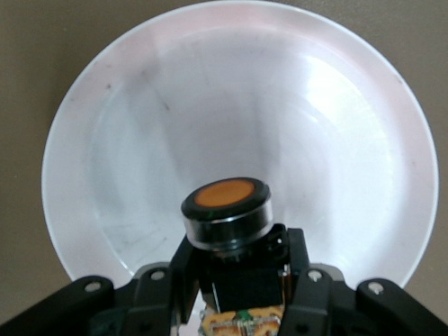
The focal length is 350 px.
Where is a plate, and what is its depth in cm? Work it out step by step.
Position in the image: (215, 90)
Edge pixels: (47, 142), (433, 144)
Size in the image = sqrt((433 - 47)^2 + (144 - 142)^2) = 386 px
True size ≈ 17.6 cm
Distance from the camera = focal length * true size / size in the image = 350 * 17.6 / 386 = 16.0 cm
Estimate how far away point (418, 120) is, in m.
0.159
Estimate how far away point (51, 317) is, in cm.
9.7
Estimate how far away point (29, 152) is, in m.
0.168
